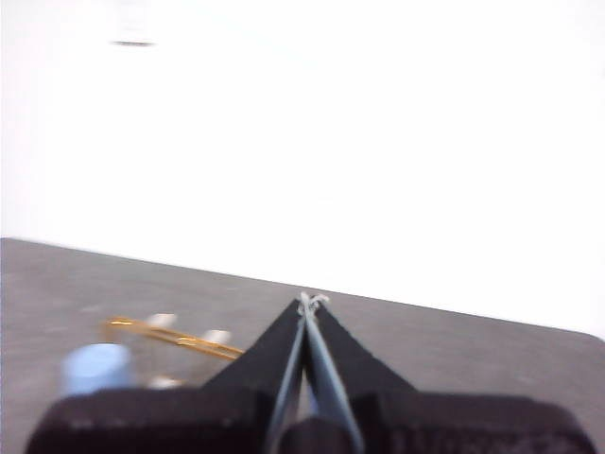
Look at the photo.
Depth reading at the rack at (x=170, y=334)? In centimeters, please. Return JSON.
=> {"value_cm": 49.7}
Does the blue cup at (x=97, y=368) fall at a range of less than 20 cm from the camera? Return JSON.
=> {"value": false}
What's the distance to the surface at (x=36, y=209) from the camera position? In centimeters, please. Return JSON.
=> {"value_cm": 98.1}
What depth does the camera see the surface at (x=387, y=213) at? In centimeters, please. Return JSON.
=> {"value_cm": 82.2}
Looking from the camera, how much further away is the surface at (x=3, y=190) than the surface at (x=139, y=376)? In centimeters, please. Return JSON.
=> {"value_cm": 33.4}
